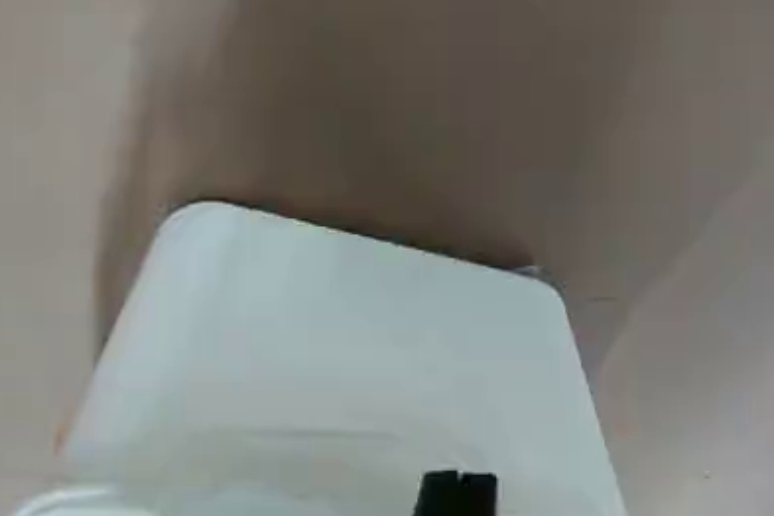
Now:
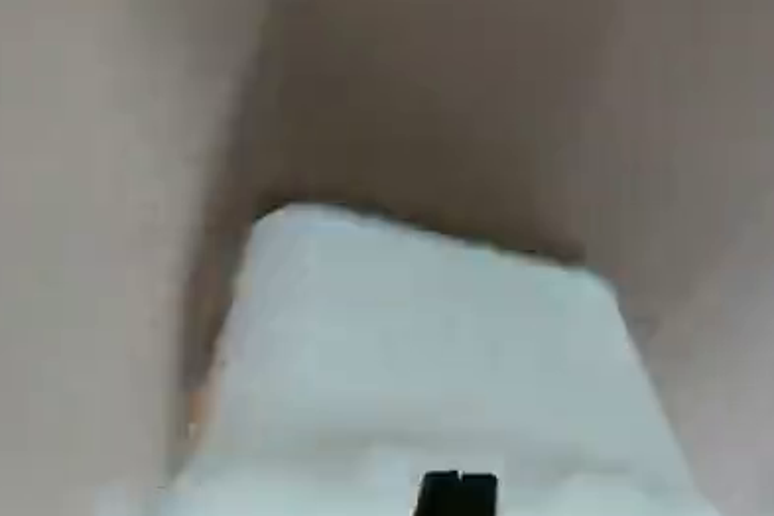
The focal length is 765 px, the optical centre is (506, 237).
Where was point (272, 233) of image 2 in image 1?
[184, 229]
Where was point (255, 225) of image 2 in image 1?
[163, 221]
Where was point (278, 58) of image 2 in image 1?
[172, 44]
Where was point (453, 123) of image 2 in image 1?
[373, 116]
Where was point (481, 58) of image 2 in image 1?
[397, 45]
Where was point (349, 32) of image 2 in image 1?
[247, 16]
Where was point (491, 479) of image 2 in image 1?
on the gripper
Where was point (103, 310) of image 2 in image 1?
[14, 311]
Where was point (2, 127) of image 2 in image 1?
out of view
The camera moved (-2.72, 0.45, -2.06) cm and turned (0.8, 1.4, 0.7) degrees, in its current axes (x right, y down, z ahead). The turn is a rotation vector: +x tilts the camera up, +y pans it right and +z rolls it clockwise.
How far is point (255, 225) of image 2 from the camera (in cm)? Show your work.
Same point in image 1: (163, 221)
Lens distortion: small
Corrected for the turn = (163, 221) rotated by (-0.8, -1.4, -0.7) degrees = (140, 236)
Parallax in x = 140 − 255 = -115 px
Pixels from centre = 140 − 506 = -366 px
Depth = (focal length × move right − pixels from centre × move ahead) ÷ parallax = (765 × (-2.72) − (-366) × (-2.06)) ÷ (-115) = (-2080.8 − 753.96) ÷ (-115) = -2834.76 ÷ (-115) = 24.7 cm
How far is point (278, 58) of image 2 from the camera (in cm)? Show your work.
Same point in image 1: (172, 44)
Lens distortion: small
Corrected for the turn = (172, 44) rotated by (-0.8, -1.4, -0.7) degrees = (148, 57)
Parallax in x = 148 − 278 = -130 px
Pixels from centre = 148 − 506 = -358 px
Depth = (focal length × move right − pixels from centre × move ahead) ÷ parallax = (765 × (-2.72) − (-358) × (-2.06)) ÷ (-130) = (-2080.8 − 737.48) ÷ (-130) = -2818.28 ÷ (-130) = 21.7 cm
